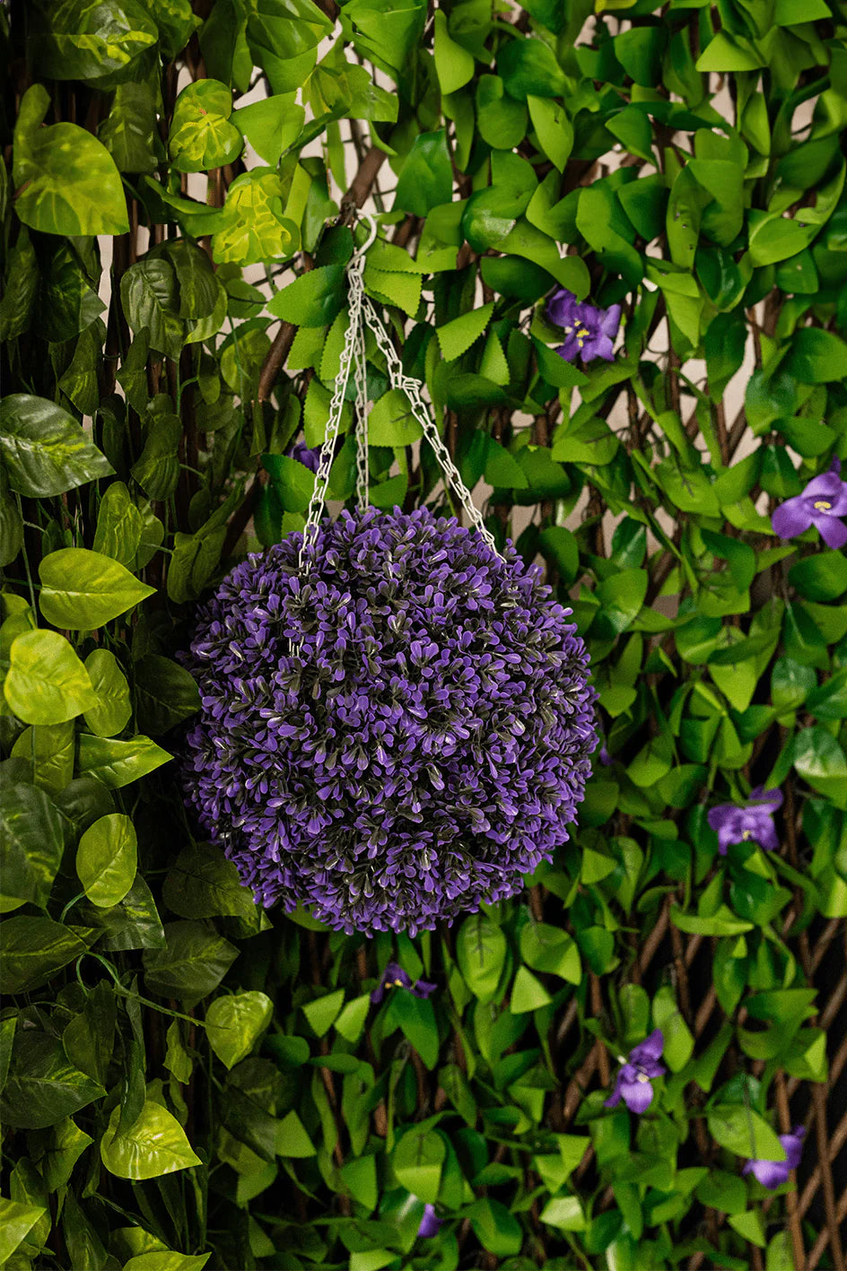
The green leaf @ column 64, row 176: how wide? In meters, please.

0.058 m.

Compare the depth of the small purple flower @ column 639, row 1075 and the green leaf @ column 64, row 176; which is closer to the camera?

The green leaf.

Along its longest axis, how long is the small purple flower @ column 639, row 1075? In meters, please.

0.074 m.

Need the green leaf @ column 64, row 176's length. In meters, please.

0.083 m.

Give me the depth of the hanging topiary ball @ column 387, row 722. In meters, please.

0.708 m.

